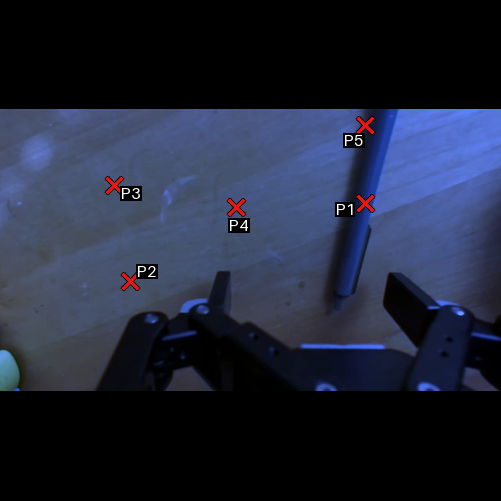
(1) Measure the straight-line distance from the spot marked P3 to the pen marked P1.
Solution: Close to 13.4 cm.
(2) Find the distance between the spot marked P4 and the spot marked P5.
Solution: roughly 7.7 cm
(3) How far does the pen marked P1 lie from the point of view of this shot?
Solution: About 15.2 cm from the camera.
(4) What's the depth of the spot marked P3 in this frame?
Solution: Approximately 15.4 cm.
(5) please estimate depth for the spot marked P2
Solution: It's 17.8 cm away.
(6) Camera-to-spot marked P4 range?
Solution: The depth is 15.9 cm.
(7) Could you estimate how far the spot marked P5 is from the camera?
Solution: The depth is 14.2 cm.
